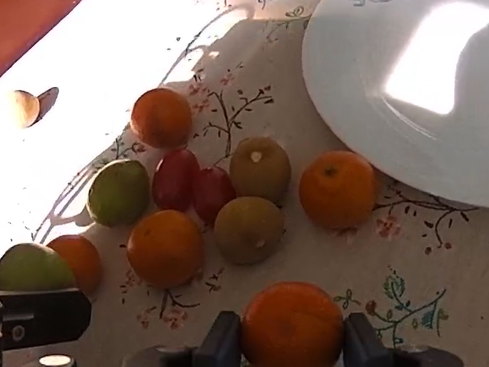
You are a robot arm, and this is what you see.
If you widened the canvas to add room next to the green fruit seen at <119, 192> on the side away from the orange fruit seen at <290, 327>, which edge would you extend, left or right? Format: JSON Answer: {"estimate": "left"}
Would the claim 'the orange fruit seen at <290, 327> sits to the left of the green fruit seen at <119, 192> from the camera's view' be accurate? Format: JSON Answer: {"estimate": "no"}
